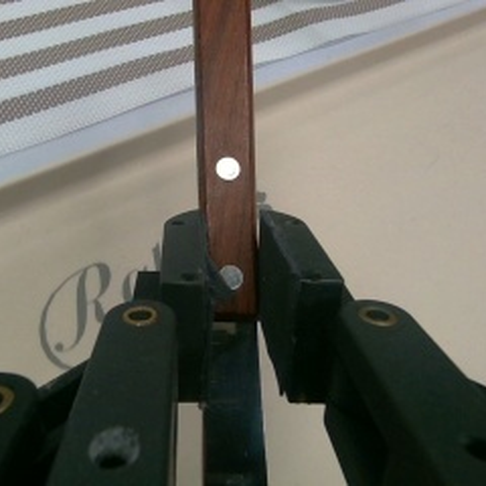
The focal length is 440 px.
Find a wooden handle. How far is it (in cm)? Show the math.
Position in the image: (223, 25)
Endpoints: (200, 160), (252, 159)
Span in pixels = √((252 - 200)² + (160 - 159)²) = 52 px
Real span ≈ 1.2 cm
Depth = focal length × real span / span in pixels = 440 × 1.2 / 52 = 10.2 cm
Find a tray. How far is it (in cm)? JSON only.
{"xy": [438, 142], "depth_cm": 21.7}
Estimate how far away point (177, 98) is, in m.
0.200
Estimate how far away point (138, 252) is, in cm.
15.8
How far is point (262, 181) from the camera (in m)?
0.184
